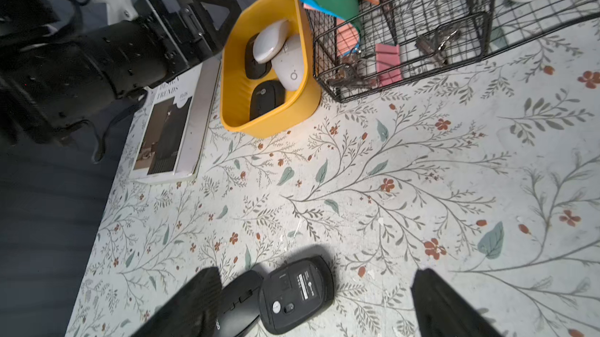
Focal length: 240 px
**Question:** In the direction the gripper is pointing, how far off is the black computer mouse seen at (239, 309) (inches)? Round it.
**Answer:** 5 inches

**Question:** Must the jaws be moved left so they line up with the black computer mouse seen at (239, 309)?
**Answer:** yes

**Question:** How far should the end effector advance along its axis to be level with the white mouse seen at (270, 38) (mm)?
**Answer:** 367 millimeters

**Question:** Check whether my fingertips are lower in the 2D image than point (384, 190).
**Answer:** yes

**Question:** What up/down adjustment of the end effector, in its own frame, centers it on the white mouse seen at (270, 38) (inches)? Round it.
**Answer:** up 2 inches

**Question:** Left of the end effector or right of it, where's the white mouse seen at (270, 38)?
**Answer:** left

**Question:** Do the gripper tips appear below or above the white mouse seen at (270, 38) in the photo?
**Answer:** below

